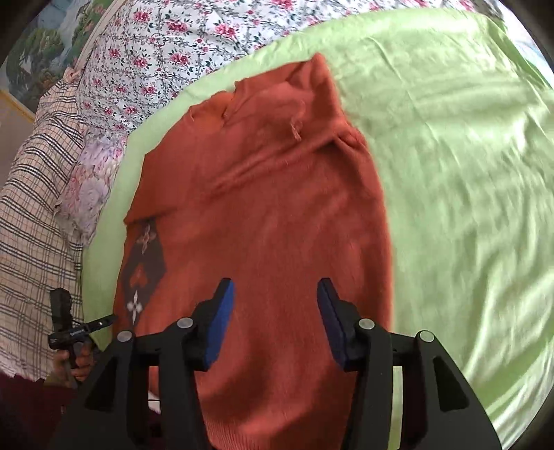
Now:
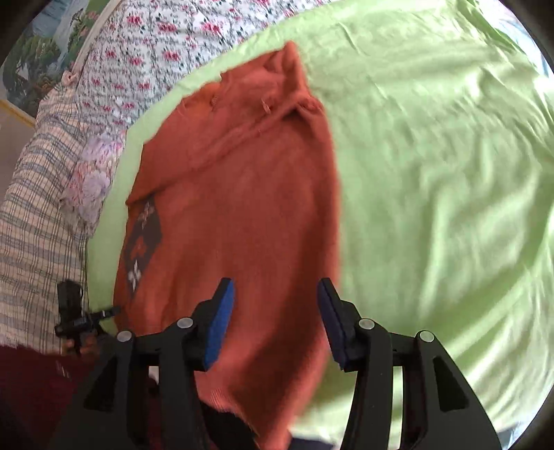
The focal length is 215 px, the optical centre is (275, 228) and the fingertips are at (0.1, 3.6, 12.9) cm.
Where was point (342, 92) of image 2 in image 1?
[385, 125]
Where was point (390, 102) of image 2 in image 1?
[442, 147]
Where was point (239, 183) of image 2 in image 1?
[261, 221]
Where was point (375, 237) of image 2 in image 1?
[427, 316]
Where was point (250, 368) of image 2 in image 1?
[281, 437]
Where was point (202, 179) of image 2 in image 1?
[214, 209]
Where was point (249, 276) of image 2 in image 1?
[278, 336]
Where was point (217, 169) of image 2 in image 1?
[233, 200]
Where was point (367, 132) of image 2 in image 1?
[419, 183]
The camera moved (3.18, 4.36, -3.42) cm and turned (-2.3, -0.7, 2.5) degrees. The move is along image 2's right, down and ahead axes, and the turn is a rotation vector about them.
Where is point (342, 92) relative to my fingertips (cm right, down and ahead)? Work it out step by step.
Match in image 1: (385, 125)
Lens distortion: too large to triangulate
Depth ≈ 20.9 cm
Right of the camera ≈ 8.0 cm
Down from the camera ≈ -16.3 cm
From the fingertips = (right, down, depth) - fingertips = (8.0, -16.3, 20.9) - (0.1, 3.6, 12.9) = (7.9, -19.9, 8.0) cm
Is that point where the fingertips would close? no
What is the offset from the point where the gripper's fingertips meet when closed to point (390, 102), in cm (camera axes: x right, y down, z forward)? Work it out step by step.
Match in image 1: (442, 147)
Lens distortion: too large to triangulate
Depth ≈ 17.2 cm
Right of the camera ≈ 12.0 cm
Down from the camera ≈ -13.3 cm
From the fingertips = (right, down, depth) - fingertips = (12.0, -13.3, 17.2) - (0.1, 3.6, 12.9) = (11.9, -16.9, 4.3) cm
Is that point where the fingertips would close? no
